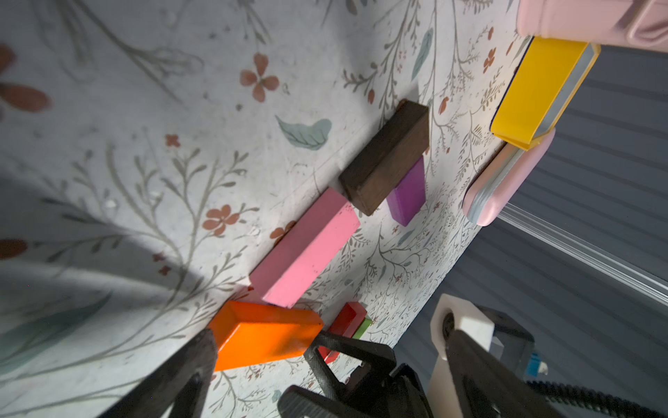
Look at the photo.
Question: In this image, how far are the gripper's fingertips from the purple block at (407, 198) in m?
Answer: roughly 0.107 meters

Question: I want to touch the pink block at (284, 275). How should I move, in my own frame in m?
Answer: That's 0.023 meters to the left, 0.012 meters up and 0.024 meters forward.

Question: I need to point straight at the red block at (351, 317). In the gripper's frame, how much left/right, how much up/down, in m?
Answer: To line the gripper up with the red block at (351, 317) in its own frame, it should move 0.017 meters to the right and 0.100 meters down.

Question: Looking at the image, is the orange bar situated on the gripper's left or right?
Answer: Confirmed: left.

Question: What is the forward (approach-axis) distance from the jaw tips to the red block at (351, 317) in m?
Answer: Around 0.095 meters to go.

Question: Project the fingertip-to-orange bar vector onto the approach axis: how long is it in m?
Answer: 0.020 meters from the fingertips.

